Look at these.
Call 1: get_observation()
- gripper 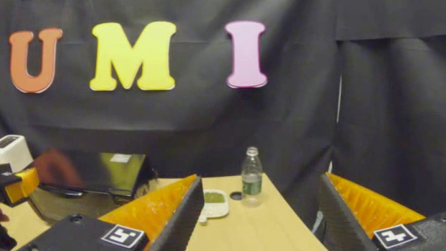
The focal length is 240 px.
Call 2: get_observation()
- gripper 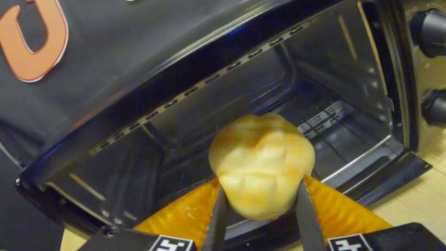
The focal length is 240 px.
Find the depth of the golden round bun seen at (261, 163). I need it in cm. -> 13.8 cm.
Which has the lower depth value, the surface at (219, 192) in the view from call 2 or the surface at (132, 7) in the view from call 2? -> The surface at (219, 192) in the view from call 2.
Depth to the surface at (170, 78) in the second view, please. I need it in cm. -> 10.0 cm.
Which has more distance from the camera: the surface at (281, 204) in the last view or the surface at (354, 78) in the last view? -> The surface at (354, 78) in the last view.
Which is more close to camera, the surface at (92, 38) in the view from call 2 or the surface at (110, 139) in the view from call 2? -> The surface at (110, 139) in the view from call 2.
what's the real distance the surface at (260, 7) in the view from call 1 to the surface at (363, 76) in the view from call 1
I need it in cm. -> 56.0 cm.
